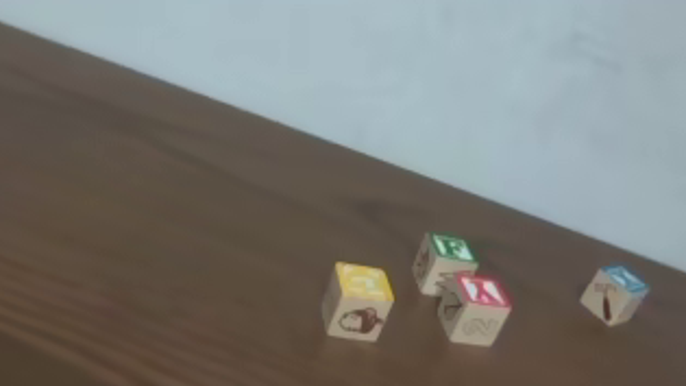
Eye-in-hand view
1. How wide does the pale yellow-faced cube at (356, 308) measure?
1.4 in
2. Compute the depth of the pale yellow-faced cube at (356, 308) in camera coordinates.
15.2 in
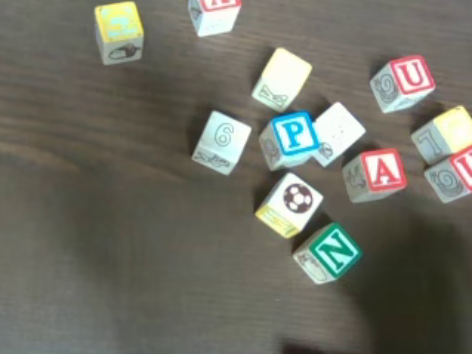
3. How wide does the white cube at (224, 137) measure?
1.2 in
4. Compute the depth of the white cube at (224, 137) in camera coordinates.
13.0 in
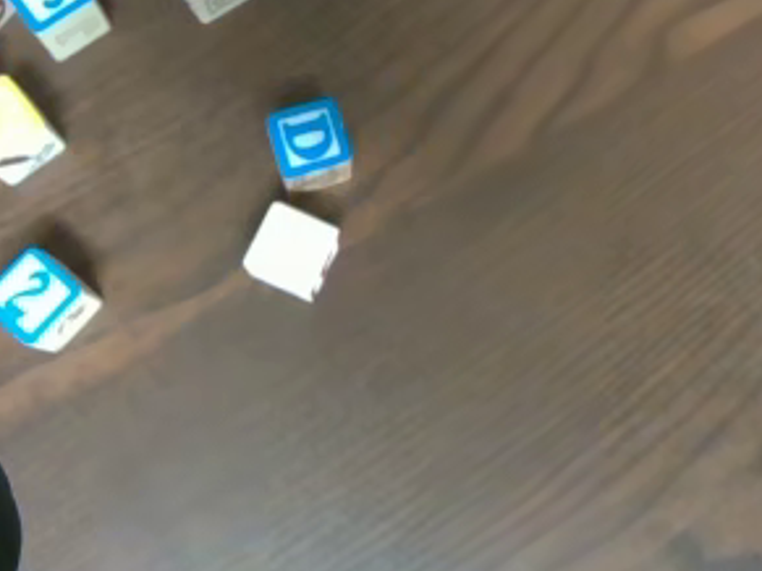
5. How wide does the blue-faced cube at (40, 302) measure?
1.6 in
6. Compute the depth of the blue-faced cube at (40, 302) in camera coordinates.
13.5 in
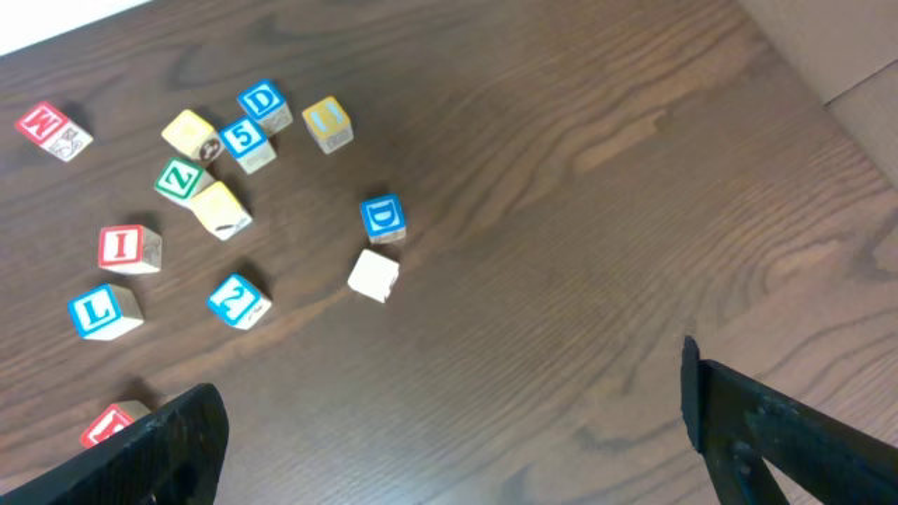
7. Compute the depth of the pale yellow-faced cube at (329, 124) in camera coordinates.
15.4 in
